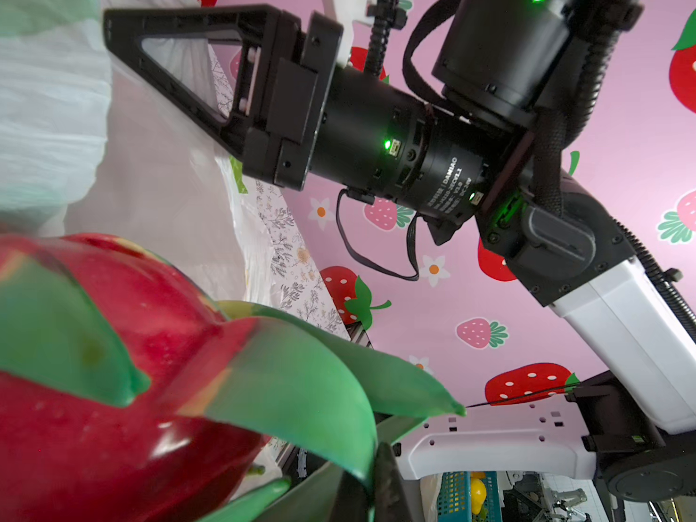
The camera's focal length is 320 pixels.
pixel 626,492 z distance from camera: 25 cm
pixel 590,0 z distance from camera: 14 cm
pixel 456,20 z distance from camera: 16 cm
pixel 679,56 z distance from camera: 41 cm
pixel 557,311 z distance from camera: 20 cm
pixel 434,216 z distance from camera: 20 cm
